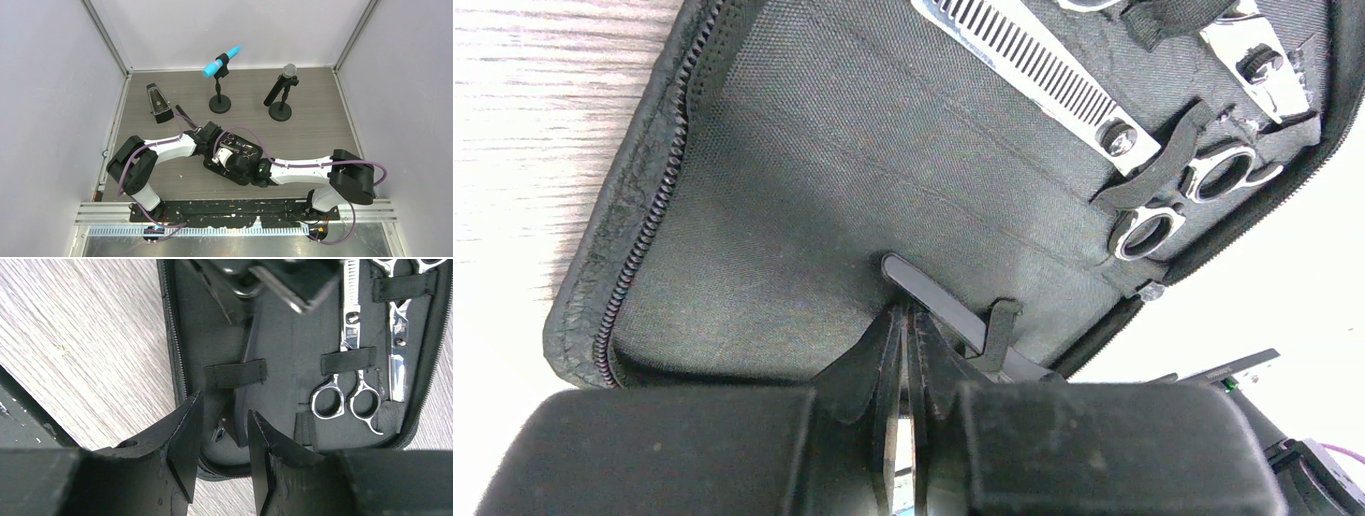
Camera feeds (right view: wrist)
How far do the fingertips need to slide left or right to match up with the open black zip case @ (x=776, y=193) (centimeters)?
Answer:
Left by 2.7 cm.
